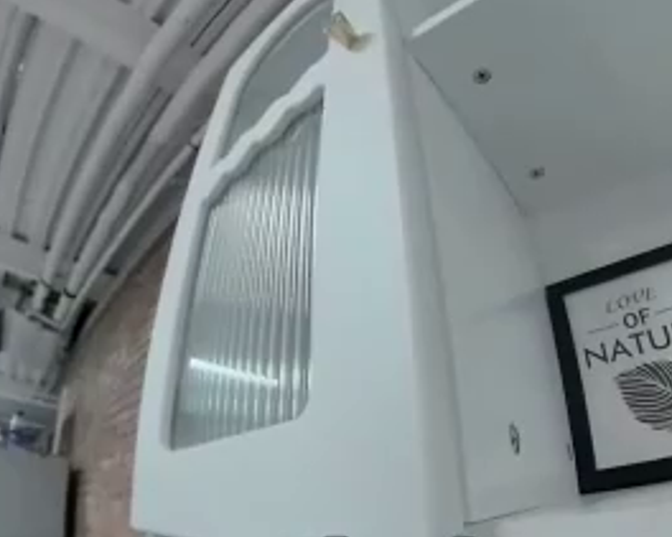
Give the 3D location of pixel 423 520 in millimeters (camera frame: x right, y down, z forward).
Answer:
(25, 74, 96)

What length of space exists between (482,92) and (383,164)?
17.7cm

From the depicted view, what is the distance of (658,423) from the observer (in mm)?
212

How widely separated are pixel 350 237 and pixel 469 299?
0.205 ft

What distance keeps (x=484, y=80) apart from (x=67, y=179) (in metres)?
2.394

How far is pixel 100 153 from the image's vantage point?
1.443 m

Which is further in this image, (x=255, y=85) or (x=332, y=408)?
(x=255, y=85)

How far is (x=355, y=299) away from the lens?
157 mm

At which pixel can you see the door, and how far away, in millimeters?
[260,296], 241 millimeters

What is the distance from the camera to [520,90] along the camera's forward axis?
29.0 centimetres

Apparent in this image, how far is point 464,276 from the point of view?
0.589ft

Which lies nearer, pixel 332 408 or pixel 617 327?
pixel 332 408

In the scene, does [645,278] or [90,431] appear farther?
[90,431]

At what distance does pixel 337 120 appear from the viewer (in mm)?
236

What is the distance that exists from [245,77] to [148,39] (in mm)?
1220

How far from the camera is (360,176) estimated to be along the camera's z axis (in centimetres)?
19.1

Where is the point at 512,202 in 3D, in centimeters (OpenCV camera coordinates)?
(17.8, -7.3, 37.6)

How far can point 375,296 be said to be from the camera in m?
0.149
